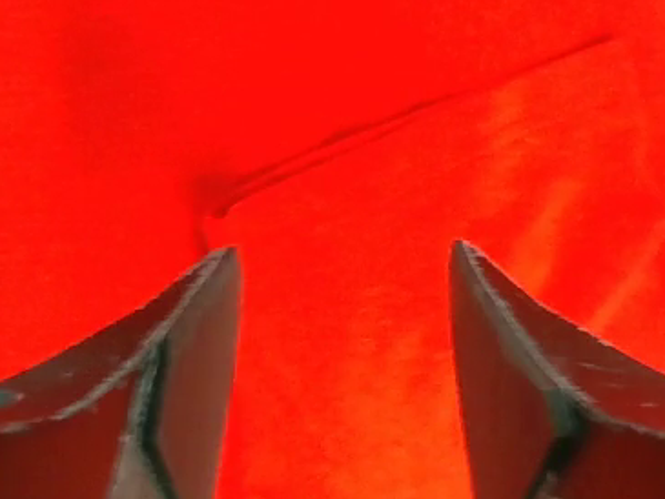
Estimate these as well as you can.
does the gripper's pointing line pass within 1.9 centimeters of the red cloth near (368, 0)
Answer yes or no. -> Yes
Guess how far the red cloth is from the lens. Answer in cm. -> 21 centimeters
